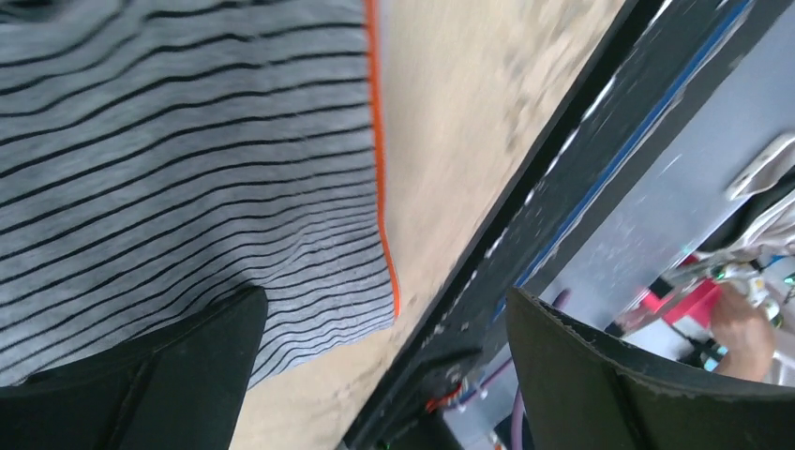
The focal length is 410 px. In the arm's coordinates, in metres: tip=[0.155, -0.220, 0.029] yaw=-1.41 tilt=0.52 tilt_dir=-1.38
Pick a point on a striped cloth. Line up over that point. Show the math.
Striped cloth: at (188, 171)
Going straight down, the gripper lands at: (357, 253)
Offset right in the image ≈ -0.043 m
Offset up in the image ≈ 0.059 m
Image right, in the arm's axes = (cos(yaw), sin(yaw)) = (cos(-1.41), sin(-1.41)) = (0.160, -0.987)
Image up, in the arm's axes = (-sin(yaw), cos(yaw)) = (0.987, 0.160)
Move = offset right · image right + offset up · image up = -0.043 · (0.160, -0.987) + 0.059 · (0.987, 0.160) = (0.051, 0.052) m
Target = tip + move = (0.155, -0.220) + (0.051, 0.052) = (0.206, -0.168) m
Distance to move = √(0.051² + 0.052²) = 0.073 m
Already lined up (within 0.02 m)? 0.073 ≥ 0.02, so no
